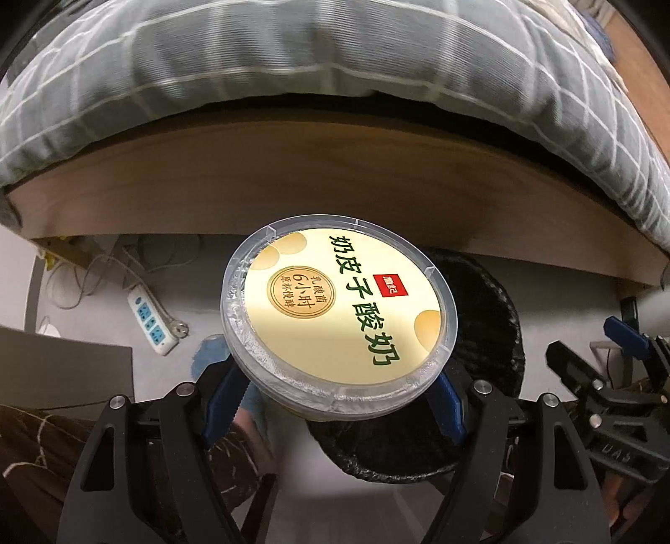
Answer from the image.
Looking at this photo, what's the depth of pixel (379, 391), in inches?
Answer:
2.6 in
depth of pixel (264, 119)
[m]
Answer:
0.127 m
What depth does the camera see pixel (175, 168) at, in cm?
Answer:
16.5 cm
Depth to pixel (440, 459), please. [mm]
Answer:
231 mm
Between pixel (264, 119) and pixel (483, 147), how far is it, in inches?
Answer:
5.5 in
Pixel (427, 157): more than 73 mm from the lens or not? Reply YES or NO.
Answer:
YES
